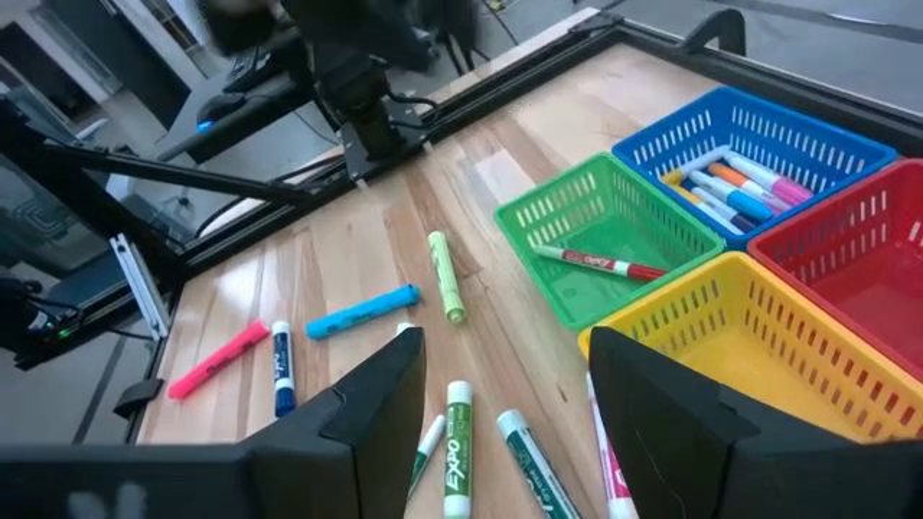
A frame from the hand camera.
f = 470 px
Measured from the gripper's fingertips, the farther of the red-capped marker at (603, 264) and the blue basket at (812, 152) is the blue basket.
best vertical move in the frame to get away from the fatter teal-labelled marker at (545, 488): up
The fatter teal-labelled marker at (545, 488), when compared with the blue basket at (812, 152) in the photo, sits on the left.
